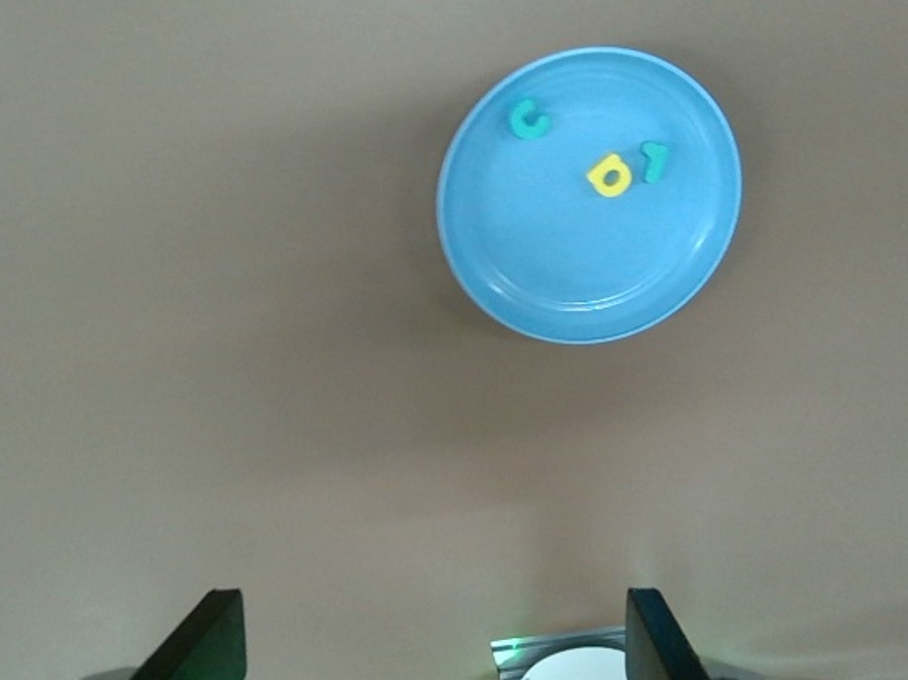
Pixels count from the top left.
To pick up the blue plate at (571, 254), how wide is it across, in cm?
19.5 cm
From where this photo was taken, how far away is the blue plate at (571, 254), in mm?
455 mm
